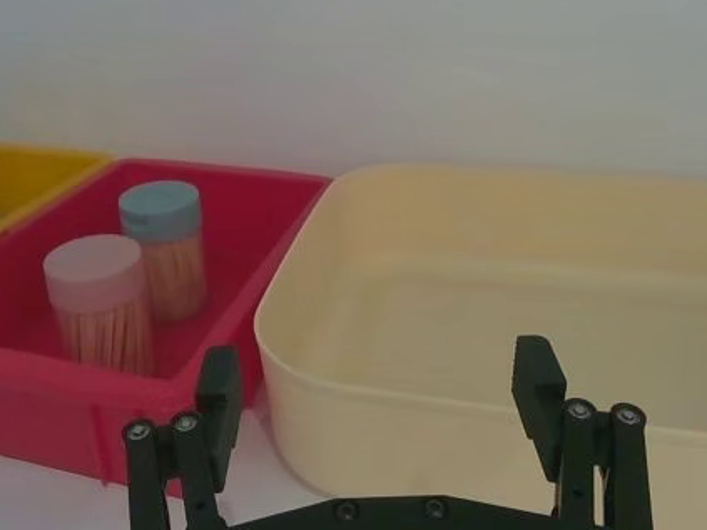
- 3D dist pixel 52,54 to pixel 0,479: 35.4 cm
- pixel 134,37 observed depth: 50.6 cm
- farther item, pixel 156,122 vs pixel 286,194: pixel 156,122
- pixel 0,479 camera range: 32.2 cm
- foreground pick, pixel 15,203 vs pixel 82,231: pixel 82,231
